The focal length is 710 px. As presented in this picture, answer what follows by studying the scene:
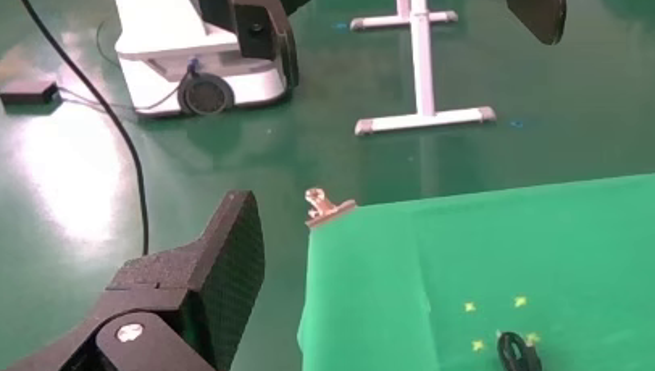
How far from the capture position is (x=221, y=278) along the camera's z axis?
0.425 feet

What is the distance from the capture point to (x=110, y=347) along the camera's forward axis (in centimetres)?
10.4

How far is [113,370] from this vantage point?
10.2cm

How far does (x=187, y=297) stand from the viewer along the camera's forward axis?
117 millimetres

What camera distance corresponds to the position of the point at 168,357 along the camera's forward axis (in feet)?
0.329
